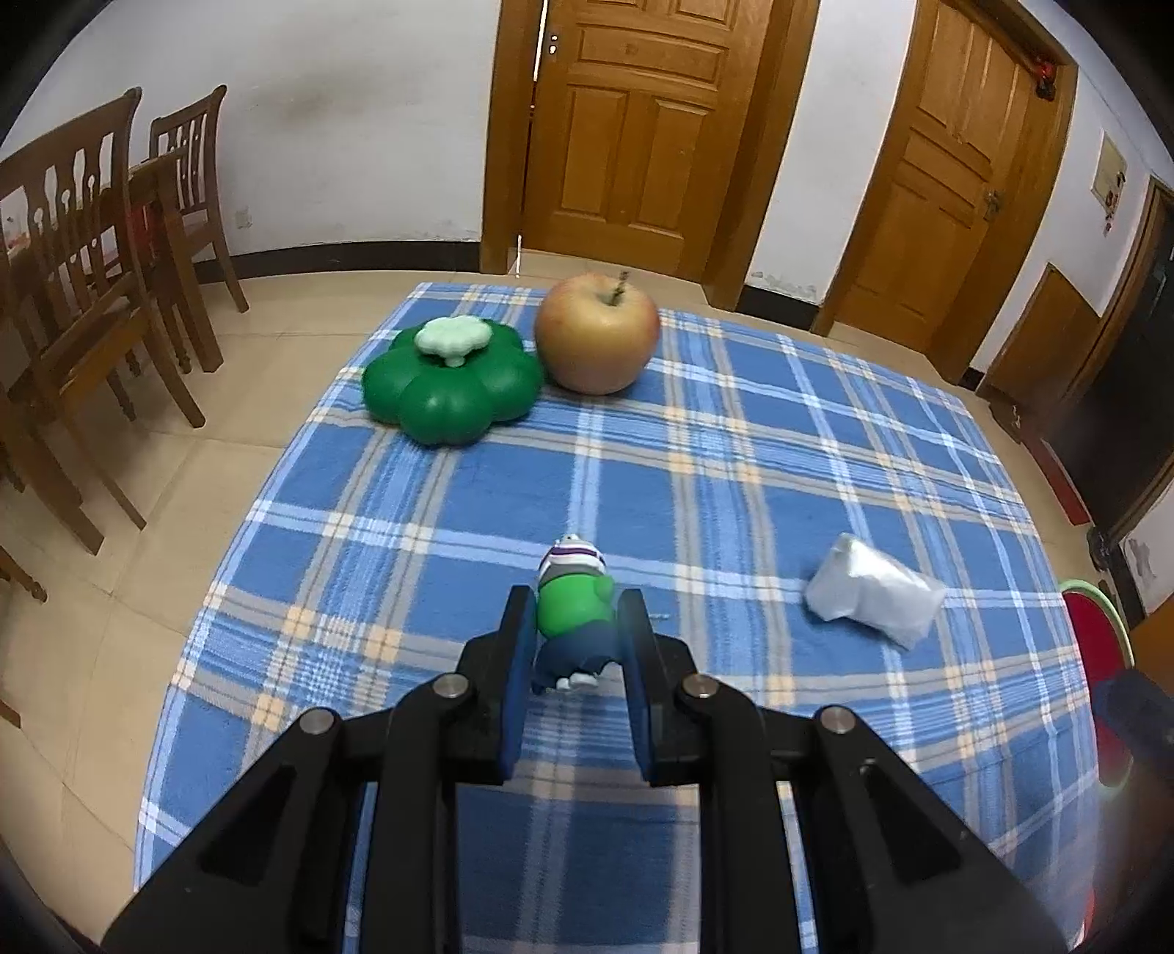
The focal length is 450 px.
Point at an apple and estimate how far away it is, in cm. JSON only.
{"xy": [596, 329], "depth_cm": 21.4}
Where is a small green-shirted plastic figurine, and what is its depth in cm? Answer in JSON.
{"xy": [577, 614], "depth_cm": 11.3}
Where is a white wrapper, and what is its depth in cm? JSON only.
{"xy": [862, 584], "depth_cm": 15.4}
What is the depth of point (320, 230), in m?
1.373
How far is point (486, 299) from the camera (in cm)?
31.9
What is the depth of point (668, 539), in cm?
19.3
